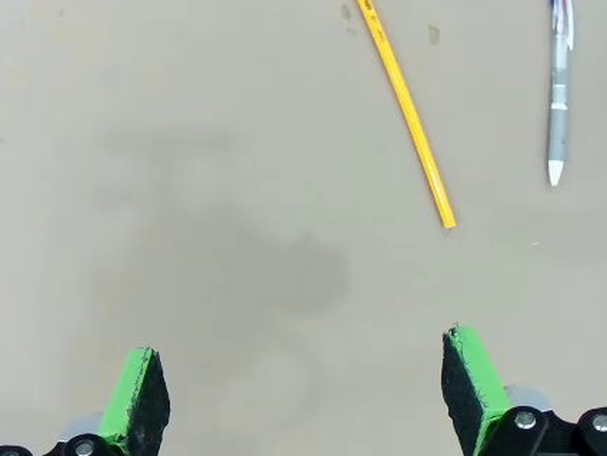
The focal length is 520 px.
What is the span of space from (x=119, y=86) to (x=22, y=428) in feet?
0.880

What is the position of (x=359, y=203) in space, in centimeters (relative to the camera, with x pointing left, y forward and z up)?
(-3.5, 32.4, 1.5)

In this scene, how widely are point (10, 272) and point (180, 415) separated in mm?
157

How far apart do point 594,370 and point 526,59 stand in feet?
0.771

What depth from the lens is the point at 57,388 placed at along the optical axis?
0.335 meters

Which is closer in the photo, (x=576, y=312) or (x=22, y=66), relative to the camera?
(x=22, y=66)

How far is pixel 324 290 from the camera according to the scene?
1.083ft

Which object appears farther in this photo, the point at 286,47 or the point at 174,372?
the point at 174,372

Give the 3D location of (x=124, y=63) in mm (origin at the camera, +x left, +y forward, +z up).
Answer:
(115, 311, 106)

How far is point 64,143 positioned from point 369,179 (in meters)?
0.201

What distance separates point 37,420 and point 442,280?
31.2cm

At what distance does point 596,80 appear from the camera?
319mm

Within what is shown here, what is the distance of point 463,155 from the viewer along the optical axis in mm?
323

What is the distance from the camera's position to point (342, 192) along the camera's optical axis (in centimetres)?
32.3

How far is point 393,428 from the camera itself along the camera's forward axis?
342 mm

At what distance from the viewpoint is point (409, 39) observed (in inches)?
12.34

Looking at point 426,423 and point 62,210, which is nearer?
point 62,210

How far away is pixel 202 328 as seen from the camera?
33.1 cm

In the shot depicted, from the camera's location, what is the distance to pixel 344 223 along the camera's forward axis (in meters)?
0.326

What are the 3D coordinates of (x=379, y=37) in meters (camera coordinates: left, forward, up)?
(-0.048, 0.307, 0.119)

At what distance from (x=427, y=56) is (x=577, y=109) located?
0.379 ft
